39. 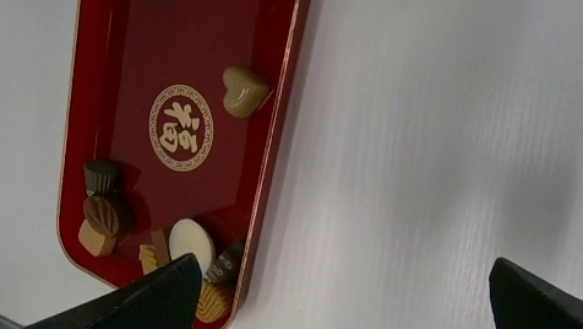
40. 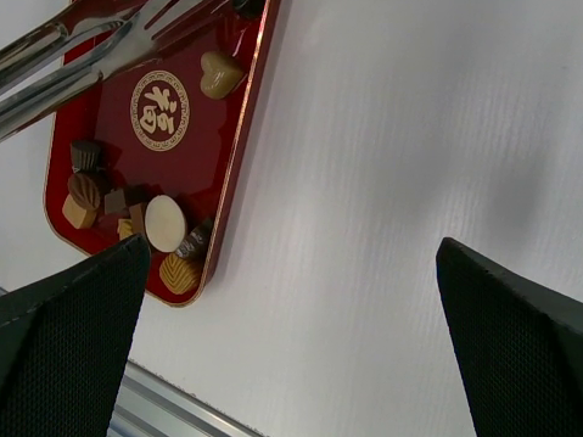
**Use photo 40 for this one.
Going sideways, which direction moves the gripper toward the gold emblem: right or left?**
left

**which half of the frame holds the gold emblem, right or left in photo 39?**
left

